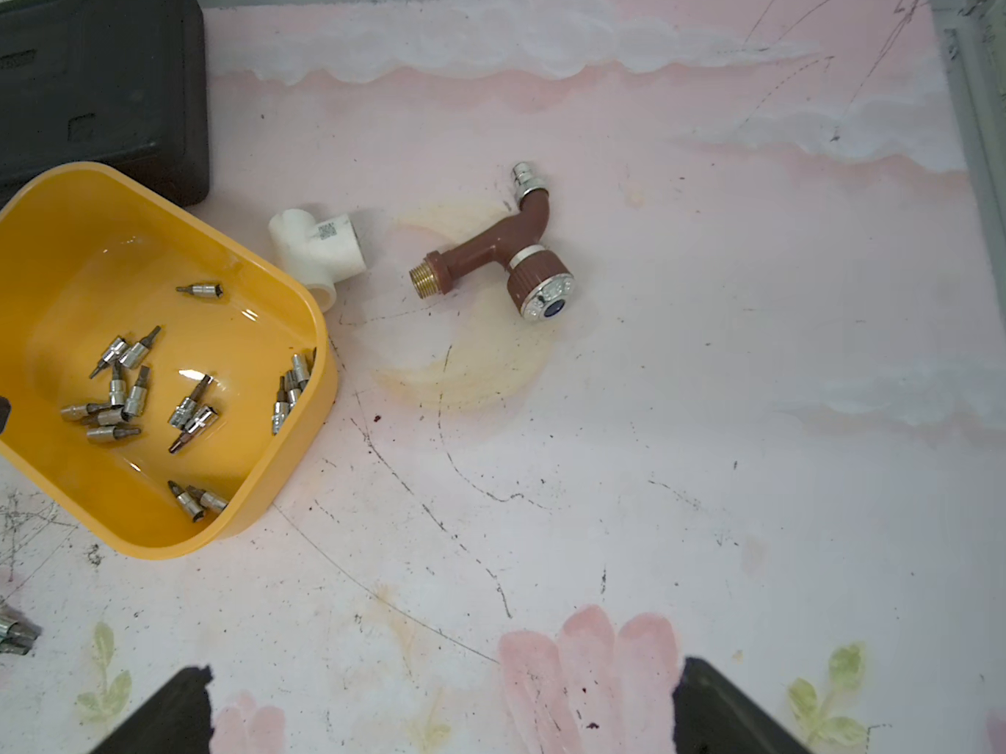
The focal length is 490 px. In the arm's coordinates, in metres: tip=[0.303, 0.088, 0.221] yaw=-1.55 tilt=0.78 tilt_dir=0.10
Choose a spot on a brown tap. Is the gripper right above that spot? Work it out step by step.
Brown tap: at (509, 244)
Spot straight below the gripper: (464, 616)
Error right in the picture ≈ 0.031 m
Error up in the picture ≈ 0.213 m
Picture right, in the arm's axes = (cos(yaw), sin(yaw)) = (cos(-1.55), sin(-1.55)) = (0.021, -1.000)
Picture up, in the arm's axes = (-sin(yaw), cos(yaw)) = (1.000, 0.021)
Move = error right × picture right + error up × picture up = 0.031 × (0.021, -1.000) + 0.213 × (1.000, 0.021) = (0.214, -0.027) m
New position = tip + move = (0.303, 0.088) + (0.214, -0.027) = (0.517, 0.061) m
Distance to move = √(0.214² + (-0.027)²) = 0.216 m
Lined up (within 0.02 m)? 0.216 ≥ 0.02, so no
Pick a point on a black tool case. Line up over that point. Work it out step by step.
Black tool case: at (59, 76)
Spot straight below the gripper: (464, 616)
Error right in the picture ≈ -0.277 m
Error up in the picture ≈ 0.324 m
Picture right, in the arm's axes = (cos(yaw), sin(yaw)) = (cos(-1.55), sin(-1.55)) = (0.021, -1.000)
Picture up, in the arm's axes = (-sin(yaw), cos(yaw)) = (1.000, 0.021)
Move = error right × picture right + error up × picture up = -0.277 × (0.021, -1.000) + 0.324 × (1.000, 0.021) = (0.318, 0.284) m
New position = tip + move = (0.303, 0.088) + (0.318, 0.284) = (0.621, 0.372) m
Distance to move = √(0.318² + 0.284²) = 0.426 m
Lined up to begin with (within 0.02 m)? 0.426 ≥ 0.02, so no
